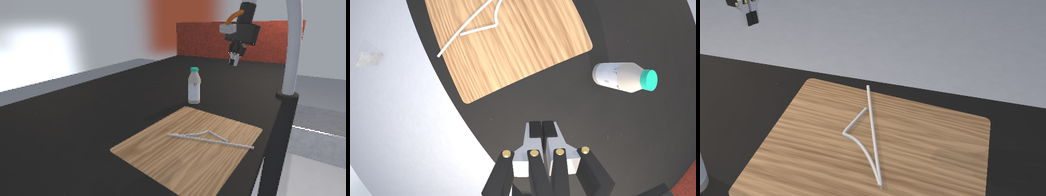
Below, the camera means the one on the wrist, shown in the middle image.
What is the depth value of pixel [501, 140]? Answer in cm.
=> 31.5
Report the depth value at the bottle at [624, 76]. Answer in cm.
=> 18.5
which one closer to camera, pixel [530, 11] or pixel [627, 90]?
=> pixel [627, 90]
